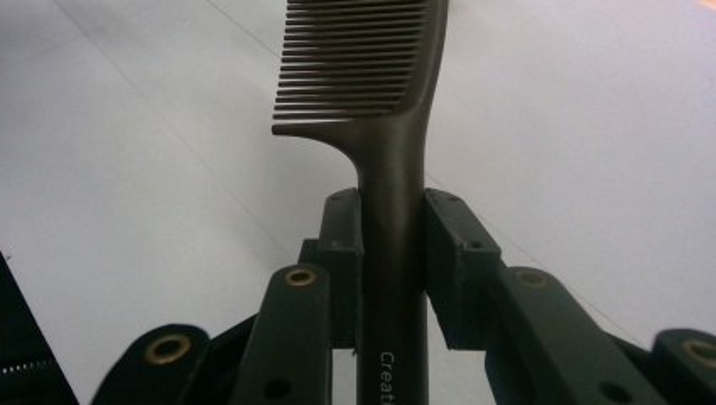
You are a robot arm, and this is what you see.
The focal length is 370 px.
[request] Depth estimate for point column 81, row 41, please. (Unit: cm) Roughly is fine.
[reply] 28
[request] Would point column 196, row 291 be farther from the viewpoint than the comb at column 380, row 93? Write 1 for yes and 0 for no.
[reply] 1
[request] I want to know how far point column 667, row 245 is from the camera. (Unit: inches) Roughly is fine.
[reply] 8
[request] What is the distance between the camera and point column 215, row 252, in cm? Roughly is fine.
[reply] 19
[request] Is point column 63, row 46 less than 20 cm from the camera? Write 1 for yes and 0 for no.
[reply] 0
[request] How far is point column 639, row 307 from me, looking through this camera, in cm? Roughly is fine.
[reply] 18
